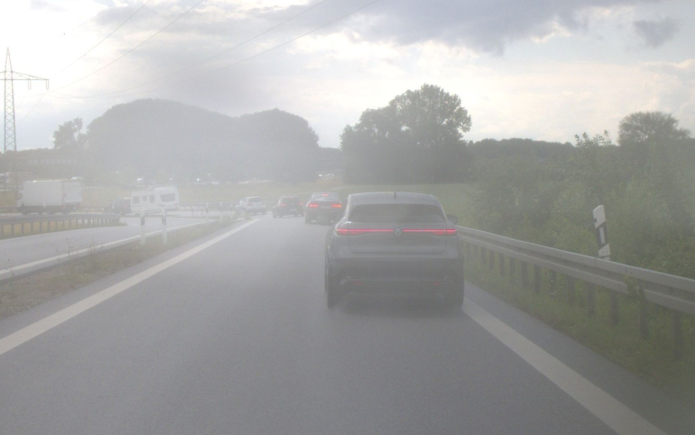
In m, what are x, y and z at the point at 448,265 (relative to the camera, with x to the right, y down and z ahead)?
(1.21, 0.57, 16.84)

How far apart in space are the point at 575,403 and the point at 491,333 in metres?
4.70

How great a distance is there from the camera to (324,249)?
16.9m

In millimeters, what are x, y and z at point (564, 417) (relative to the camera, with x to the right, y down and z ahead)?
(1463, 1342, 9507)

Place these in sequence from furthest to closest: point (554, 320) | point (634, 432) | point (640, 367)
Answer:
point (554, 320), point (640, 367), point (634, 432)

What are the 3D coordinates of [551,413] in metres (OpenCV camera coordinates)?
(1.42, 1.35, 9.80)

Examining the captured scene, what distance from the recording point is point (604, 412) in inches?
384

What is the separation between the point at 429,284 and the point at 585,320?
6.63 feet

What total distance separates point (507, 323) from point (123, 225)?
25090 millimetres

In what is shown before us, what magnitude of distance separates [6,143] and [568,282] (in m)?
8.08

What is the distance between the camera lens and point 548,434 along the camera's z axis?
892 cm

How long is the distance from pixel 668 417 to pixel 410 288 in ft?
24.5

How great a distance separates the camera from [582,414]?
962cm

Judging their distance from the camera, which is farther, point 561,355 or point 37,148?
point 37,148

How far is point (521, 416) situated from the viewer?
9.66 metres

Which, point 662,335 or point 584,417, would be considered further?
point 662,335

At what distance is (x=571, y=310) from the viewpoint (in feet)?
58.6

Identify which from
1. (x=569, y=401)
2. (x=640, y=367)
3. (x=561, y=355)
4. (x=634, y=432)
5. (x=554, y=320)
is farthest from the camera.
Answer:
(x=554, y=320)

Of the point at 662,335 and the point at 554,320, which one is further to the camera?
the point at 554,320

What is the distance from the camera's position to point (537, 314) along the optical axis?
17.5m

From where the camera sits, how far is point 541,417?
32.1 feet

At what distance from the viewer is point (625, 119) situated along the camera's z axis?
1544 centimetres

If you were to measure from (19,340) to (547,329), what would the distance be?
19.0ft
